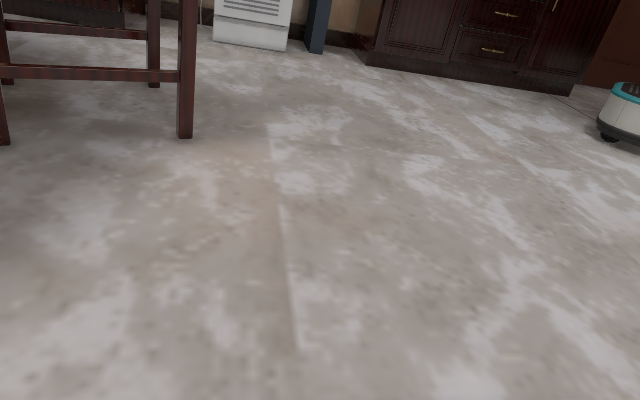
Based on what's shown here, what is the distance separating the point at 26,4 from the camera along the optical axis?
176.7 cm

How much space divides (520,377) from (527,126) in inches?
54.52

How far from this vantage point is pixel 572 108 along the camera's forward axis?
221.5 centimetres

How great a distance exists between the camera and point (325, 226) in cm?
86.8

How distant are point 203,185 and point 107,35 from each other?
63.4cm

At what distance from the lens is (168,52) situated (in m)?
1.73

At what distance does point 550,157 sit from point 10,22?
5.382 ft

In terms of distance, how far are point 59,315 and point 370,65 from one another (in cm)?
189.8

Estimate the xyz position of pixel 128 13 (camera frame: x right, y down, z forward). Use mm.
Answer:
(-835, -814, 1910)

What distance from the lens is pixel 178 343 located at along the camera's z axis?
1.864ft

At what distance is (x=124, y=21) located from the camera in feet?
6.08

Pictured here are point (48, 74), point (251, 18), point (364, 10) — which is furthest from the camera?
point (364, 10)

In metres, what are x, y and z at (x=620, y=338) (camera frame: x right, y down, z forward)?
(0.509, 0.234, 0.741)

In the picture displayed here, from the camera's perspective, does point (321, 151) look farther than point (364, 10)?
No

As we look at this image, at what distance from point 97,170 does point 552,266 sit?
949 millimetres

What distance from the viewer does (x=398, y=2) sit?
1.99 m

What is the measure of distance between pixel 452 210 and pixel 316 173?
333 millimetres

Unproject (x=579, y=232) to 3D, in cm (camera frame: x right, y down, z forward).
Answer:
(62.2, 7.8, 105.0)

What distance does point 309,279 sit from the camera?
2.373ft

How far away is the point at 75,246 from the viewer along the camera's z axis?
0.69m

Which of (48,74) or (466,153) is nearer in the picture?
(48,74)

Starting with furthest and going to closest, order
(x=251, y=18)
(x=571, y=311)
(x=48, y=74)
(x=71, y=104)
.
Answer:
(x=251, y=18) → (x=71, y=104) → (x=48, y=74) → (x=571, y=311)

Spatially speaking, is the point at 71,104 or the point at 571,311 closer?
the point at 571,311
